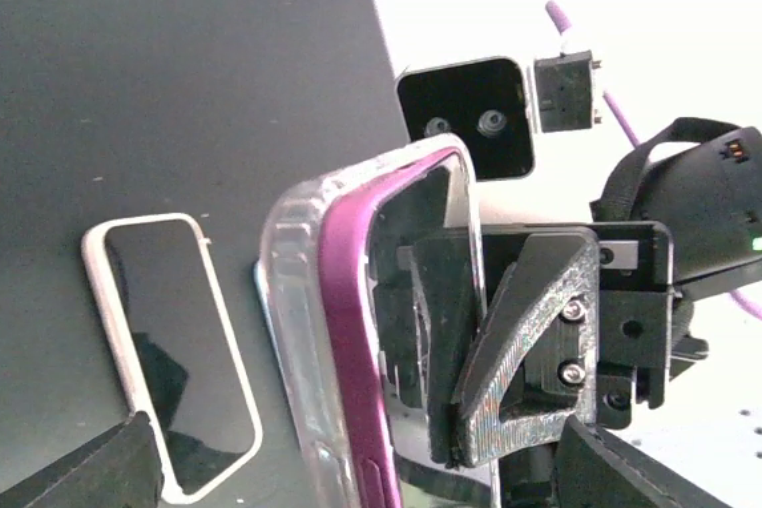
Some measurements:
[request] Of the statements the white-edged phone near (173, 347) is nearer or the purple phone near (355, 333) is nearer, regarding closeness to the lens, which one holds?
[reply] the purple phone is nearer
[request] If sunlight bounced off a mirror at the white-edged phone near (173, 347) and landed on the purple phone near (355, 333), which way in the frame would the reflected light travel, left or right?
[reply] right
[request] If pixel size alone were used to judge real size, would that method overestimate or underestimate the purple phone near (355, 333) relative to the white-edged phone near (173, 347)?
[reply] overestimate
[request] Is the white-edged phone near (173, 347) less or more of a hazard to an arm working on the right side of the view than to one on the left?
[reply] less
